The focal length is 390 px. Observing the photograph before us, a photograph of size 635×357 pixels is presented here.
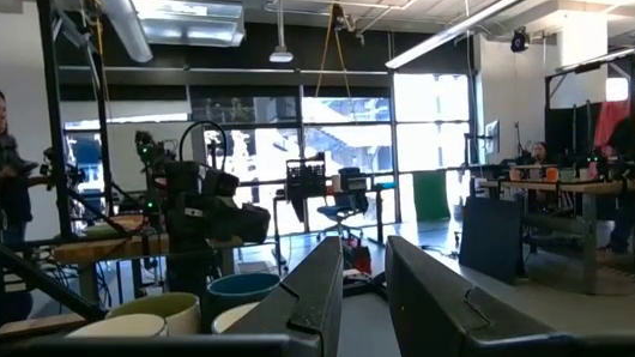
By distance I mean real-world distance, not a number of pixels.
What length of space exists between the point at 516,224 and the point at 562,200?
38.4 centimetres

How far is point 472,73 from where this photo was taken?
486.6 cm

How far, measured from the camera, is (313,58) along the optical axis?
469.2 centimetres

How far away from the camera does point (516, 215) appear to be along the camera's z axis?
298.9cm

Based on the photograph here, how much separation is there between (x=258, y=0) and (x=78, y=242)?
2.985 metres

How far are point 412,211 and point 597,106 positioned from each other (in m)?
2.273

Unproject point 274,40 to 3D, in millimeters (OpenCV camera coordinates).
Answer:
(-481, -1582, 4552)

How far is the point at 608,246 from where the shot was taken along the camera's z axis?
114.53 inches

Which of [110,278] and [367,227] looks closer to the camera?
[110,278]

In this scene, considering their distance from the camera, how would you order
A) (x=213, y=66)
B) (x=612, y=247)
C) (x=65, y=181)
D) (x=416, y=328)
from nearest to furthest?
(x=416, y=328)
(x=65, y=181)
(x=612, y=247)
(x=213, y=66)

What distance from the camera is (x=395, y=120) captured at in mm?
4893

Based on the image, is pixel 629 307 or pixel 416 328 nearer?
pixel 416 328

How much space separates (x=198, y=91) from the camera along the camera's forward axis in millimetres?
4351

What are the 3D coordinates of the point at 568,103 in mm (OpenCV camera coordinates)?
(2331, -696, 3501)

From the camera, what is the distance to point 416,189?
182.34 inches

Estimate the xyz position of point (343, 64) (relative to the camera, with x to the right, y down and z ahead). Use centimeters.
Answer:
(31.9, -138.4, 477.2)

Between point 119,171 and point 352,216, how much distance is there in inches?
93.87

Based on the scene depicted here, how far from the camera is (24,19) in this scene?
3.311 metres

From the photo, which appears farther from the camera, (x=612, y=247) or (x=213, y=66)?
(x=213, y=66)

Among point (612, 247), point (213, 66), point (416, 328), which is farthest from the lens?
point (213, 66)

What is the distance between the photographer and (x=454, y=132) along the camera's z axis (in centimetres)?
500.1

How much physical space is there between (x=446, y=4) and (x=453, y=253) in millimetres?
2642

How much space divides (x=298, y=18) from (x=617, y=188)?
354.5 centimetres
